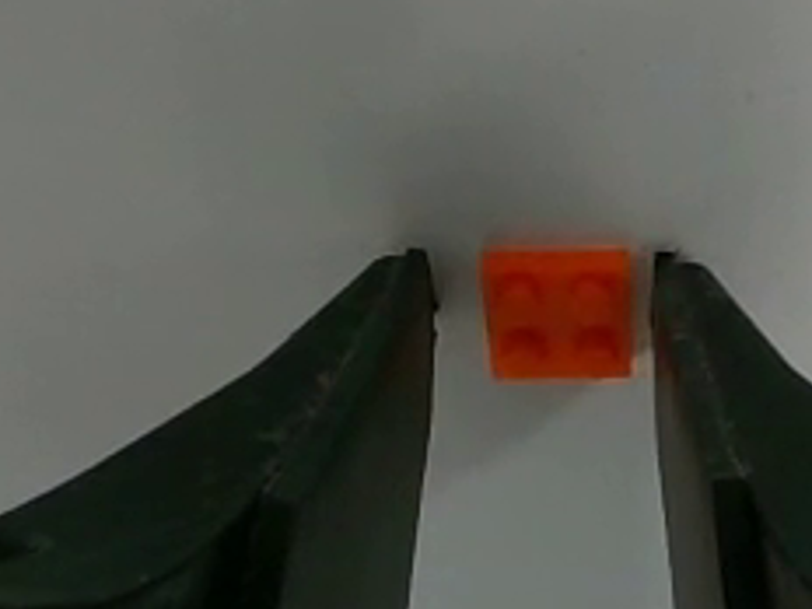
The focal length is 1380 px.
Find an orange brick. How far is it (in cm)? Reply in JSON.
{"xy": [561, 302], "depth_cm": 14.6}
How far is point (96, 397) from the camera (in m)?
0.158
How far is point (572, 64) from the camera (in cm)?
13.3
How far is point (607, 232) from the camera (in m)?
0.143
